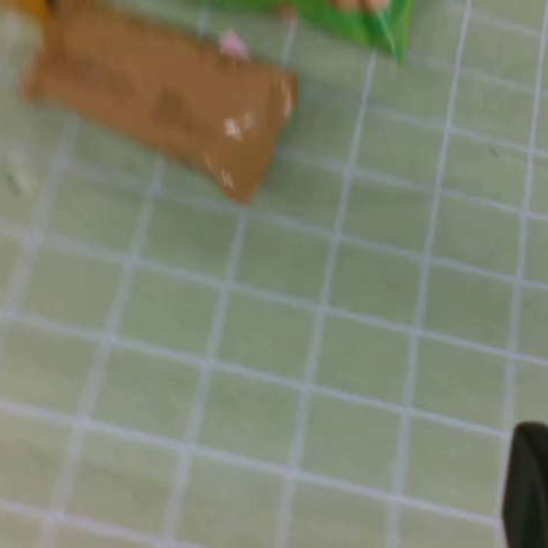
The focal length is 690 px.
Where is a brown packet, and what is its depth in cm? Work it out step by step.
Location: (161, 91)
Edge pixels: (135, 139), (186, 33)
Span in pixels = √((186 - 135)² + (139 - 33)²) = 118 px
Real span ≈ 5.4 cm
Distance = focal length · real span / span in pixels = 690 · 5.4 / 118 = 31.6 cm
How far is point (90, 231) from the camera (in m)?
0.338
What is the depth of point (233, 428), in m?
0.319
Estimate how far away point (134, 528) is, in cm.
29.9
